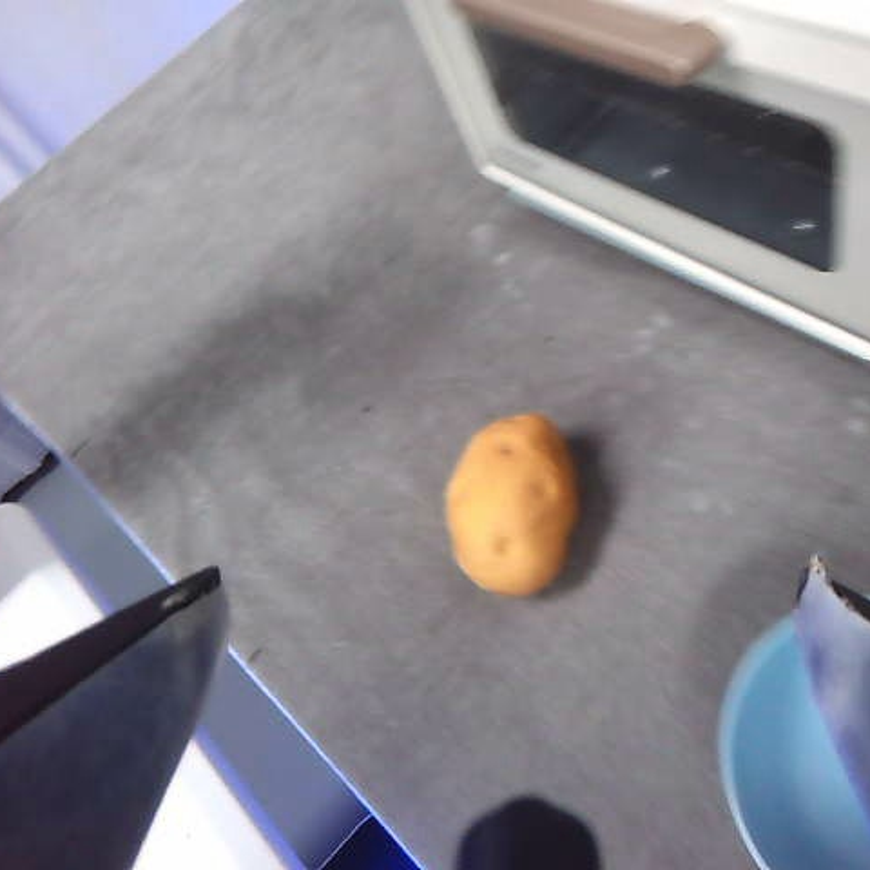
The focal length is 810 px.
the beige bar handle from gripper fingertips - 25 centimetres.
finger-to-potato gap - 25 centimetres.
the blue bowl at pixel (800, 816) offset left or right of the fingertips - 3 centimetres right.
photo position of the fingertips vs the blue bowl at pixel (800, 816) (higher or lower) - Higher.
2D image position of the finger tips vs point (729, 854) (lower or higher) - Higher.
